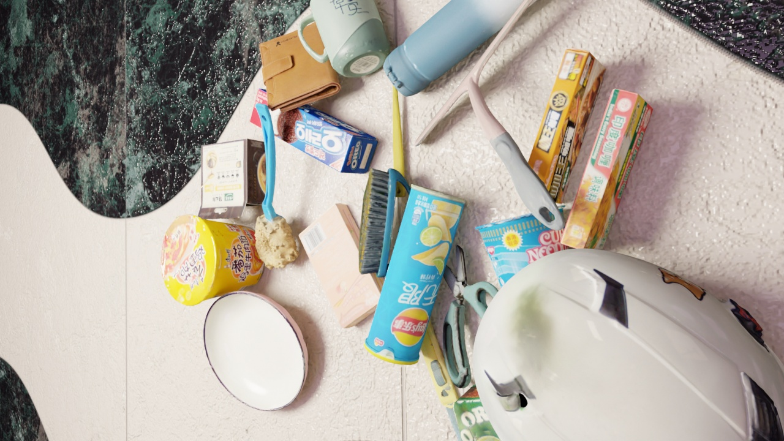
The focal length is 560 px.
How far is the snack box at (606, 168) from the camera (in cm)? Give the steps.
Edge pixels: (635, 93), (580, 248)
Actual size across the view ≈ 16.6 cm
Size in the image = sqrt((635 - 580)^2 + (248 - 93)^2) = 164 px
Distance from the camera = focal length * actual size / size in the image = 560 * 16.6 / 164 = 56.7 cm
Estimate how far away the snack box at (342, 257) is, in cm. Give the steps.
Edge pixels: (320, 215), (368, 317)
Actual size across the view ≈ 15.7 cm
Size in the image = sqrt((368 - 320)^2 + (317 - 215)^2) = 113 px
Distance from the camera = focal length * actual size / size in the image = 560 * 15.7 / 113 = 77.8 cm
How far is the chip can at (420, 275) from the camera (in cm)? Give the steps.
Edge pixels: (440, 192), (388, 362)
Actual size across the view ≈ 21.7 cm
Size in the image = sqrt((440 - 388)^2 + (362 - 192)^2) = 178 px
Distance from the camera = focal length * actual size / size in the image = 560 * 21.7 / 178 = 68.3 cm
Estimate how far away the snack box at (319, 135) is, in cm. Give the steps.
Edge pixels: (278, 114), (372, 160)
Actual size across the view ≈ 15.0 cm
Size in the image = sqrt((372 - 278)^2 + (160 - 114)^2) = 105 px
Distance from the camera = focal length * actual size / size in the image = 560 * 15.0 / 105 = 80.0 cm
